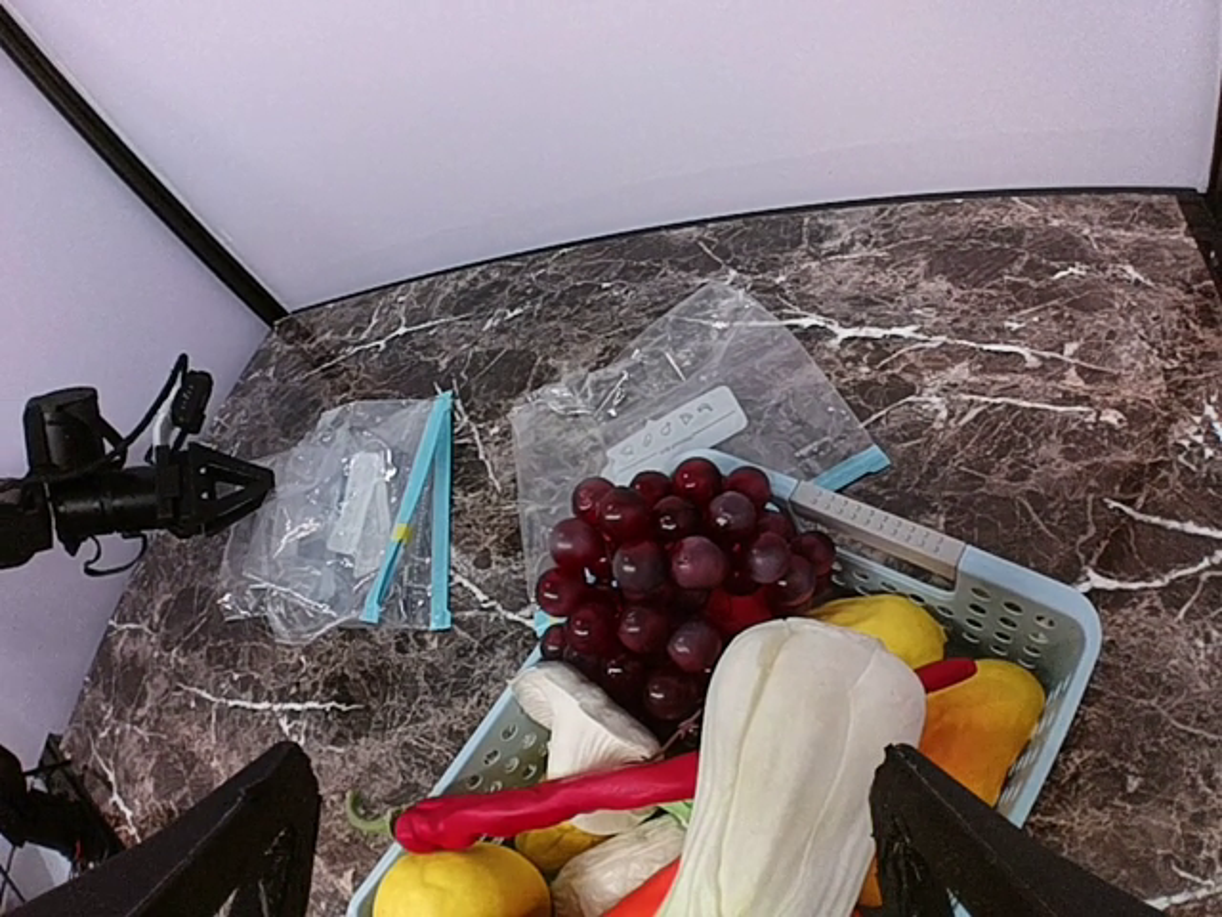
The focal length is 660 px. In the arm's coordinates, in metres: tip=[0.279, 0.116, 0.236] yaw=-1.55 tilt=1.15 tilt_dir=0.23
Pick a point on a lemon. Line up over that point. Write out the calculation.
Lemon: at (485, 879)
Where the gripper would land: (725, 828)
Gap right in the picture ~ -0.115 m
Gap up in the picture ~ -0.013 m
Picture right, in the arm's axes = (cos(yaw), sin(yaw)) = (cos(-1.55), sin(-1.55)) = (0.021, -1.000)
Picture up, in the arm's axes = (-sin(yaw), cos(yaw)) = (1.000, 0.021)
Move = gap right * picture right + gap up * picture up = -0.115 * (0.021, -1.000) + (-0.013) * (1.000, 0.021) = (-0.015, 0.115) m
Goal = tip + move = (0.279, 0.116) + (-0.015, 0.115) = (0.264, 0.231) m
Length of the move = sqrt((-0.015)**2 + 0.115**2) = 0.116 m
Already lined up (within 0.02 m)? 0.116 >= 0.02, so no
